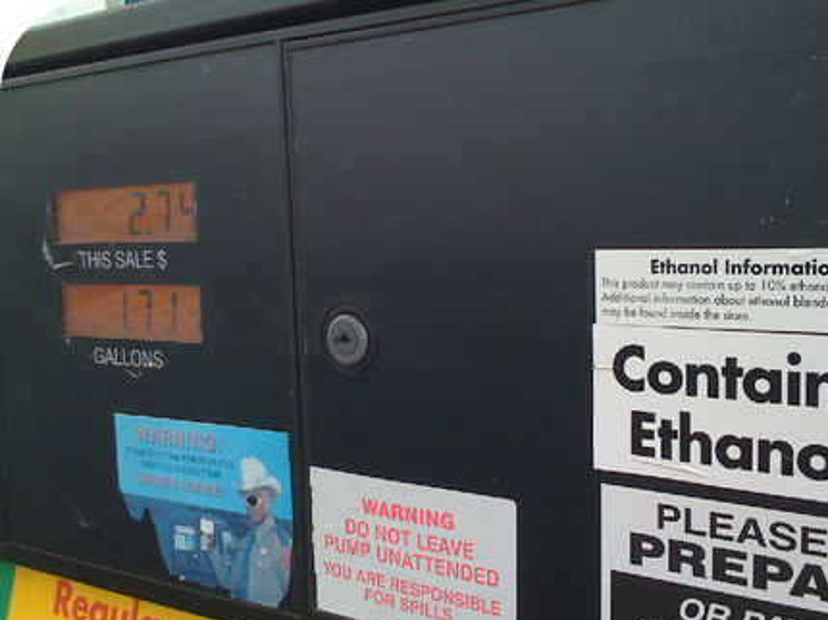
[request] Estimate how far from the lens the contains ethanol sign located at (757, 411) is.
[reply] Approx. 578 millimeters.
[request] What's the z-distance of the blue warning sticker located at (212, 501) from the camera?
[reply] Approx. 733 millimeters.
[request] I'd like the distance from the camera to the digital price display located at (128, 214).
[reply] Approx. 742 millimeters.
[request] The keyhole lock — depth?
[reply] Approx. 668 millimeters.
[request] does the white sticker located at (761, 287) sit further than 300 millimeters away from the lens
[reply] Yes.
